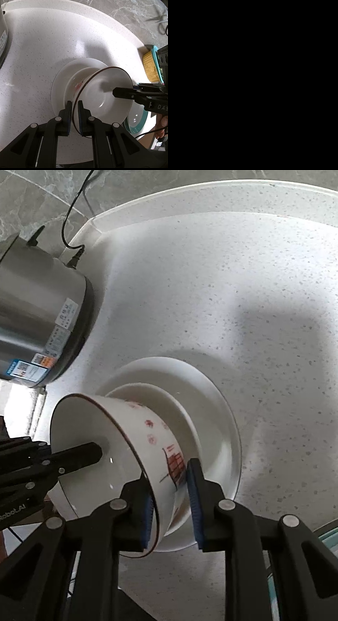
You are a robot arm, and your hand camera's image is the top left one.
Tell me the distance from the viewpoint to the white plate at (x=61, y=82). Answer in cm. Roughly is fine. Approx. 13 centimetres
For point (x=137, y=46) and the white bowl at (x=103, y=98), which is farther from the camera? Point (x=137, y=46)
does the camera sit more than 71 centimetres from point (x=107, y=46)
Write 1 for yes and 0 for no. 0
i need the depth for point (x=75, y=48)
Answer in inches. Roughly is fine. Approx. 9 inches
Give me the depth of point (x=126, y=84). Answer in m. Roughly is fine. Approx. 0.15 metres
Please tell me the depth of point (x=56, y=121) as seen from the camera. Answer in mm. Approx. 68 millimetres
